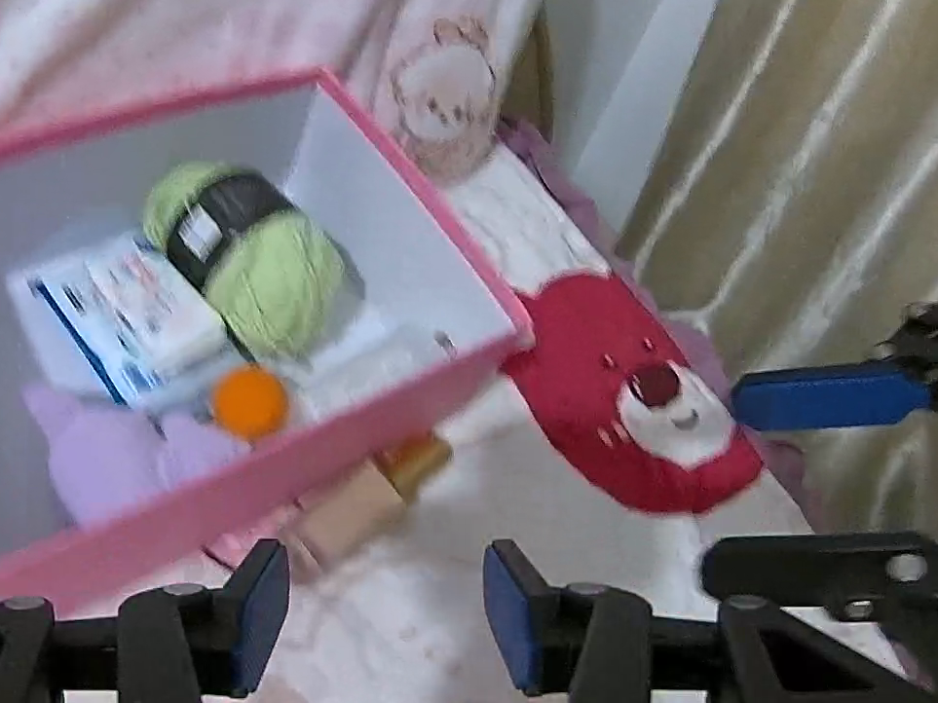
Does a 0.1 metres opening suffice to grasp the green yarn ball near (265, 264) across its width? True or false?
true
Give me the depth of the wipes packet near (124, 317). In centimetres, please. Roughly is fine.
37 centimetres
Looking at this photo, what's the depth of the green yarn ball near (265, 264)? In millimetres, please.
371 millimetres
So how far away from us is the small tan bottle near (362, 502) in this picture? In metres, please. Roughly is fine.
0.37 metres
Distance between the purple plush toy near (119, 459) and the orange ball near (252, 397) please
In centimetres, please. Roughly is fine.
8 centimetres
